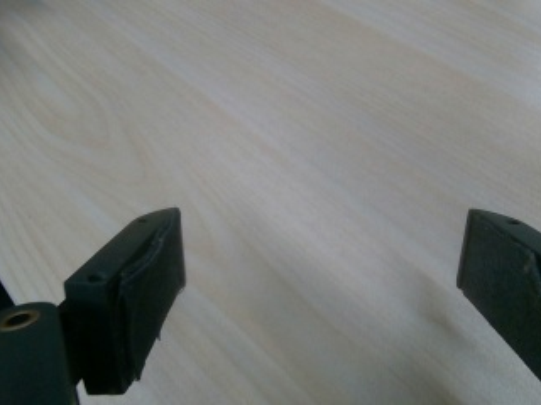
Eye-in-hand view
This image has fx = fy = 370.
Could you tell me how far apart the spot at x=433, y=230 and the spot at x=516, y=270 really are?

5 cm

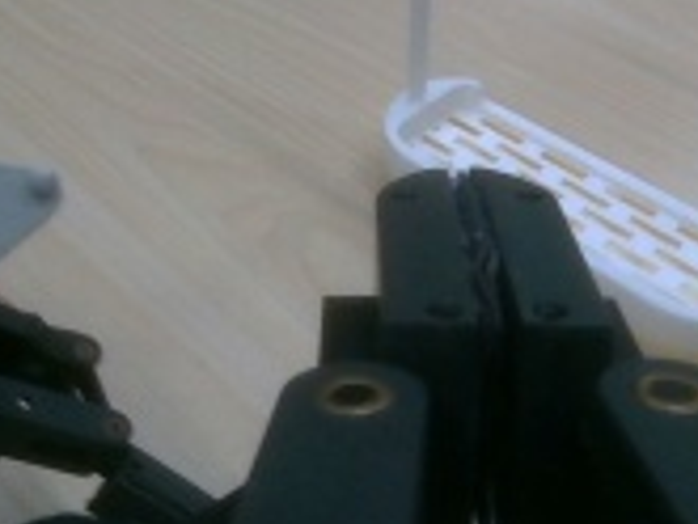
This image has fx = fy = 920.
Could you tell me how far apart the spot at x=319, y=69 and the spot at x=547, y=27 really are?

12 cm

